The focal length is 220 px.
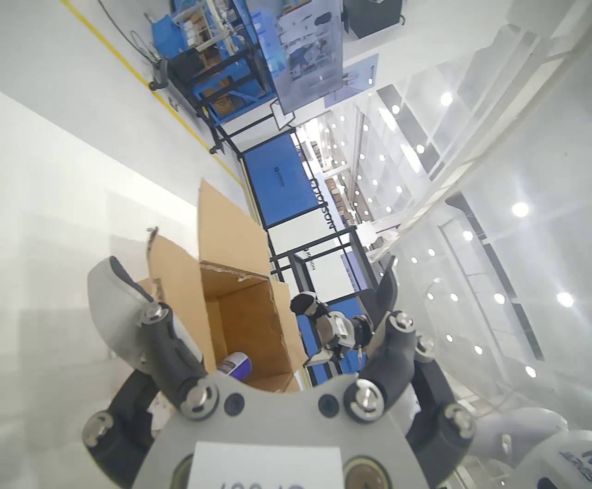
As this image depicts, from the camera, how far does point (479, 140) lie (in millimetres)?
3392

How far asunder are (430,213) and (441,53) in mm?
3086

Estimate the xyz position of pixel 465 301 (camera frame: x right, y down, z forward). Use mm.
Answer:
(3912, 1131, 4588)

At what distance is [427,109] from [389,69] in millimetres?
1470

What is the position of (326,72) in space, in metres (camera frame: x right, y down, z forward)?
(0.488, -1.980, 2.422)

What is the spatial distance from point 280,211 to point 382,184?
320.6 centimetres

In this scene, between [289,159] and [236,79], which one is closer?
[236,79]

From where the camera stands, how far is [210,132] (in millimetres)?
2979

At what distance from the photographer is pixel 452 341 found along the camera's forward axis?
5.07 m

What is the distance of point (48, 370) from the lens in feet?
0.70

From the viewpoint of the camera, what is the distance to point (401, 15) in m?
2.58

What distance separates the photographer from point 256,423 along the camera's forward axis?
0.176 feet

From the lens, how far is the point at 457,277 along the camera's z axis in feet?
15.28

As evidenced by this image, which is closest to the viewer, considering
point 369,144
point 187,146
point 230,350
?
point 230,350

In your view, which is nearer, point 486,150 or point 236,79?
point 236,79

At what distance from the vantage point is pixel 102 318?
80 millimetres

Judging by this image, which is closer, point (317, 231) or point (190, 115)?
point (190, 115)

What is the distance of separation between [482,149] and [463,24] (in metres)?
1.95

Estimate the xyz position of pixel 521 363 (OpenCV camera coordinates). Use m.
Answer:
(4.365, 2.101, 3.667)

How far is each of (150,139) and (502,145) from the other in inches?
200.20

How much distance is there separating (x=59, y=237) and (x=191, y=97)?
2.74 meters

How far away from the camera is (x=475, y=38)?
2782 millimetres

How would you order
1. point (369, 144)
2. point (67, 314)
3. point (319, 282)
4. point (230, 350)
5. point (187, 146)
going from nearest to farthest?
point (67, 314) < point (230, 350) < point (187, 146) < point (319, 282) < point (369, 144)
